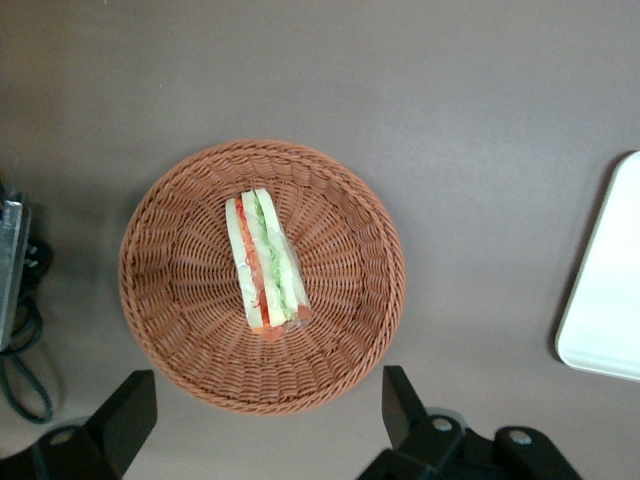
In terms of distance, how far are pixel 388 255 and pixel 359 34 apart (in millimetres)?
235

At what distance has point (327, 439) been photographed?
49.5cm

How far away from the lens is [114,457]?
11.2 cm

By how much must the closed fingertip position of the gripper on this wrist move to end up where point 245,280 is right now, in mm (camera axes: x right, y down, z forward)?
(-58, -20, 189)

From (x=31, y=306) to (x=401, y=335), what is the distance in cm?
43.7

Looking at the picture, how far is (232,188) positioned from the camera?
1.366 ft

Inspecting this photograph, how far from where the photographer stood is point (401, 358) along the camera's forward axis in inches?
18.76

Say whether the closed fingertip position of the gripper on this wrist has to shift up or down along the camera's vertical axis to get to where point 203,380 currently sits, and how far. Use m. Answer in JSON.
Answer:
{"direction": "down", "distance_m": 0.096}

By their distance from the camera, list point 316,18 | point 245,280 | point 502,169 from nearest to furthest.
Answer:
point 245,280 < point 316,18 < point 502,169

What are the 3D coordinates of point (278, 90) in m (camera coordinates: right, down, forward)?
(-0.048, -0.166, 0.416)

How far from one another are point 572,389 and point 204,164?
0.516 m

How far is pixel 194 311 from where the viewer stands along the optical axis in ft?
1.466

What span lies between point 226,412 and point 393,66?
453 mm

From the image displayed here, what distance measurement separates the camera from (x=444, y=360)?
47.8 centimetres

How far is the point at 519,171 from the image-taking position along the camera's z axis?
436 millimetres

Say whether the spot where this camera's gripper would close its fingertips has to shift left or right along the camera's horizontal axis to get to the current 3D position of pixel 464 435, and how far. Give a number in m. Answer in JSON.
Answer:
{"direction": "right", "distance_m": 0.050}

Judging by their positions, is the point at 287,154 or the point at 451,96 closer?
the point at 287,154

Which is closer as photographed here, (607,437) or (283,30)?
(283,30)

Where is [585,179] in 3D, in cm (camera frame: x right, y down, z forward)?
(30.0, -7.5, 43.9)

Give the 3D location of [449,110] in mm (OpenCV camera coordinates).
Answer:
(139, -148, 423)

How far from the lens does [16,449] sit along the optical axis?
1.602 feet

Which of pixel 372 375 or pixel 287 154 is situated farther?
pixel 372 375

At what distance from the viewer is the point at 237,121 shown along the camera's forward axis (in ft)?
1.382

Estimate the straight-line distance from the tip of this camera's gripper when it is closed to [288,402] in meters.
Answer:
0.285

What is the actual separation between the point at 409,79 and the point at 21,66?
411 millimetres

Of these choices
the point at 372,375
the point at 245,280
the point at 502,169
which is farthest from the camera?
the point at 372,375

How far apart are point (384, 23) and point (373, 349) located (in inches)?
13.54
